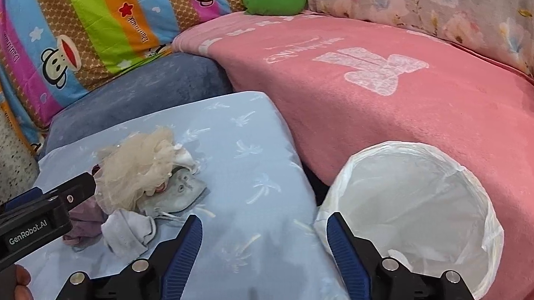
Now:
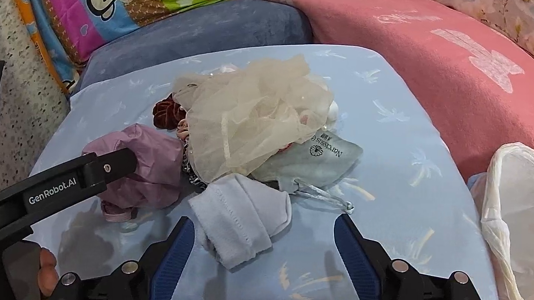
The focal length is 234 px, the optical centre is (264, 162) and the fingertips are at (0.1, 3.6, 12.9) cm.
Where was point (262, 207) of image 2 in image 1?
[132, 225]
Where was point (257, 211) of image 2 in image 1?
[130, 228]
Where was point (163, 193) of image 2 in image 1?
[94, 226]
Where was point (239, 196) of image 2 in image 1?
[121, 220]
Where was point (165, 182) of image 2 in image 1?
[93, 220]
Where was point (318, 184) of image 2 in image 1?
[173, 210]
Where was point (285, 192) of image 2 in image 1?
[149, 217]
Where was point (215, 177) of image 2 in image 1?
[110, 212]
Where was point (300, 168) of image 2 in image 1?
[167, 202]
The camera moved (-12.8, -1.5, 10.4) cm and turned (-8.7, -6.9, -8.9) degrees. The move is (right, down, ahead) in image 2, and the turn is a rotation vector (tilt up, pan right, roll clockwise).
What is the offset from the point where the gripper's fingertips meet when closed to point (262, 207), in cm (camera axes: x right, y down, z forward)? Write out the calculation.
In image 1: (132, 225)
Lens distortion: too large to triangulate
Estimated depth ≈ 14.8 cm
Right of the camera = (x − centre x) × depth ÷ focal length = (262 − 264) × 14.8 ÷ 234 = -0.1 cm
Down from the camera = (y − centre y) × depth ÷ focal length = (207 − 162) × 14.8 ÷ 234 = 2.8 cm
From the fingertips = (right, down, depth) − fingertips = (-0.1, 2.8, 14.8) − (0.1, 3.6, 12.9) = (-0.2, -0.8, 1.9) cm
Between the fingers? no
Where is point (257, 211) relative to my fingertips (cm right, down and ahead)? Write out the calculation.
In image 1: (130, 228)
Lens distortion: too large to triangulate
Estimated depth ≈ 14.6 cm
Right of the camera = (x − centre x) × depth ÷ focal length = (257 − 264) × 14.6 ÷ 234 = -0.4 cm
Down from the camera = (y − centre y) × depth ÷ focal length = (211 − 162) × 14.6 ÷ 234 = 3.1 cm
From the fingertips = (right, down, depth) − fingertips = (-0.4, 3.1, 14.6) − (0.1, 3.6, 12.9) = (-0.5, -0.5, 1.7) cm
Between the fingers? no
